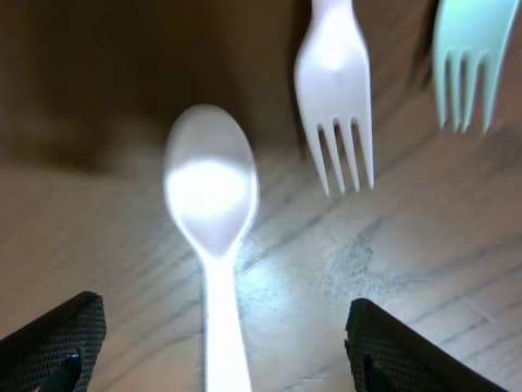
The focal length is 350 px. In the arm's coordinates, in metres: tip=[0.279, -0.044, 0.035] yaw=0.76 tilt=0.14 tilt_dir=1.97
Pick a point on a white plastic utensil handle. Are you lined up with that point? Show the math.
White plastic utensil handle: at (224, 353)
Where the gripper would land: (217, 256)
Error right in the picture ≈ 0.004 m
Error up in the picture ≈ -0.054 m
Picture right, in the arm's axes = (cos(yaw), sin(yaw)) = (cos(0.76), sin(0.76)) = (0.725, 0.689)
Picture up, in the arm's axes = (-sin(yaw), cos(yaw)) = (-0.689, 0.725)
Move = error right × picture right + error up × picture up = 0.004 × (0.725, 0.689) + (-0.054) × (-0.689, 0.725) = (0.040, -0.036) m
Goal = tip + move = (0.279, -0.044) + (0.040, -0.036) = (0.319, -0.080) m
Length of the move = √(0.040² + (-0.036)²) = 0.054 m
Lined up (within 0.02 m)? 0.054 ≥ 0.02, so no
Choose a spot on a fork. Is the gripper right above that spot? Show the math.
Fork: at (331, 66)
Where the gripper would land: (217, 256)
Error right in the picture ≈ 0.038 m
Error up in the picture ≈ 0.067 m
Picture right, in the arm's axes = (cos(yaw), sin(yaw)) = (cos(0.76), sin(0.76)) = (0.725, 0.689)
Picture up, in the arm's axes = (-sin(yaw), cos(yaw)) = (-0.689, 0.725)
Move = error right × picture right + error up × picture up = 0.038 × (0.725, 0.689) + 0.067 × (-0.689, 0.725) = (-0.019, 0.075) m
Goal = tip + move = (0.279, -0.044) + (-0.019, 0.075) = (0.260, 0.031) m
Length of the move = √((-0.019)² + 0.075²) = 0.077 m
Lined up (within 0.02 m)? 0.077 ≥ 0.02, so no
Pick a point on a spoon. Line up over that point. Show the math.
Spoon: at (210, 175)
Where the gripper would land: (217, 256)
Error right in the picture ≈ -0.002 m
Error up in the picture ≈ 0.031 m
Picture right, in the arm's axes = (cos(yaw), sin(yaw)) = (cos(0.76), sin(0.76)) = (0.725, 0.689)
Picture up, in the arm's axes = (-sin(yaw), cos(yaw)) = (-0.689, 0.725)
Move = error right × picture right + error up × picture up = -0.002 × (0.725, 0.689) + 0.031 × (-0.689, 0.725) = (-0.023, 0.021) m
Goal = tip + move = (0.279, -0.044) + (-0.023, 0.021) = (0.256, -0.023) m
Length of the move = √((-0.023)² + 0.021²) = 0.031 m
Lined up already (within 0.02 m)? 0.031 ≥ 0.02, so no
